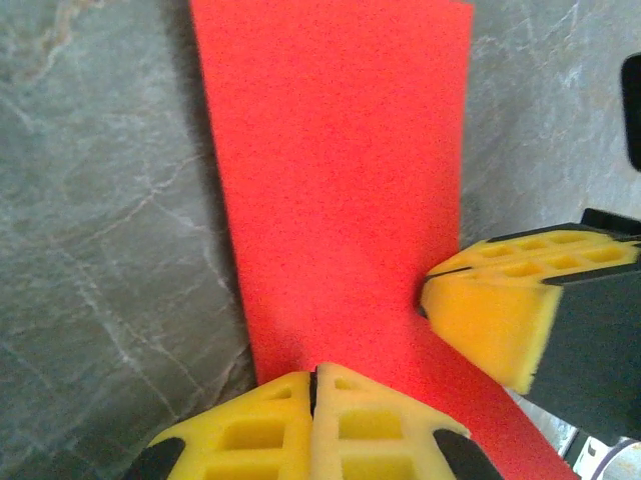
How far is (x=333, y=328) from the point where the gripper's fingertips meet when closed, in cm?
1.6

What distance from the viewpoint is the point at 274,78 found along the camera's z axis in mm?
77

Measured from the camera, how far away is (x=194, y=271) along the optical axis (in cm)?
7.5

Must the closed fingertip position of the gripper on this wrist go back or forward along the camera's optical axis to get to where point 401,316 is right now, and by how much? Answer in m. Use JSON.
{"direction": "forward", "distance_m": 0.031}

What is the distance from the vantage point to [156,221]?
0.07 m

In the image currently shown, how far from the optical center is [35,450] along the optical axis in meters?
0.06

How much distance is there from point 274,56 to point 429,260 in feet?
0.28

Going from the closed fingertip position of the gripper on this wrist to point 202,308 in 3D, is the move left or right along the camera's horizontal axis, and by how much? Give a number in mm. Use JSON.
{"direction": "left", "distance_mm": 24}

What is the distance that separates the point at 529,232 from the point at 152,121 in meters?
0.14

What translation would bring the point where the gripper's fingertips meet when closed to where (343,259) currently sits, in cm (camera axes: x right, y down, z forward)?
(0.6, -3.0, 0.8)

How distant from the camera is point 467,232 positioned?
0.15m

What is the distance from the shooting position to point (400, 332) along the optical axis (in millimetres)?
125

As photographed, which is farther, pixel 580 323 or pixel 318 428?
pixel 580 323

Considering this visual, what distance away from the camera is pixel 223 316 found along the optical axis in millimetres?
82

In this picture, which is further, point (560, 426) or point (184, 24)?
point (560, 426)

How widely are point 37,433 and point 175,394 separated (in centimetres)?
2.3

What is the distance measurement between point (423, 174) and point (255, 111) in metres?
0.06

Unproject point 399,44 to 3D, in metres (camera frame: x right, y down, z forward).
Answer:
(0.021, -0.051, 0.101)

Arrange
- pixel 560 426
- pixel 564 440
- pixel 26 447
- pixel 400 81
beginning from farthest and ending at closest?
pixel 564 440 > pixel 560 426 > pixel 400 81 > pixel 26 447

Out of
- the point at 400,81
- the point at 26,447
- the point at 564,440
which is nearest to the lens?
the point at 26,447

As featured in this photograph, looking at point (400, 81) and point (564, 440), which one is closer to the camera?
point (400, 81)

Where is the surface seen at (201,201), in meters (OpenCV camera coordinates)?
(-0.021, -0.007, 0.074)

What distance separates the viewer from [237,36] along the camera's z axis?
71 millimetres

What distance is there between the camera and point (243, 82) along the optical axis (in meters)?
0.07

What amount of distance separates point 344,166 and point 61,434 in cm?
7.6

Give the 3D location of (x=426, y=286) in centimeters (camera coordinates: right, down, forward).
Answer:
(3.6, 1.5, 12.9)
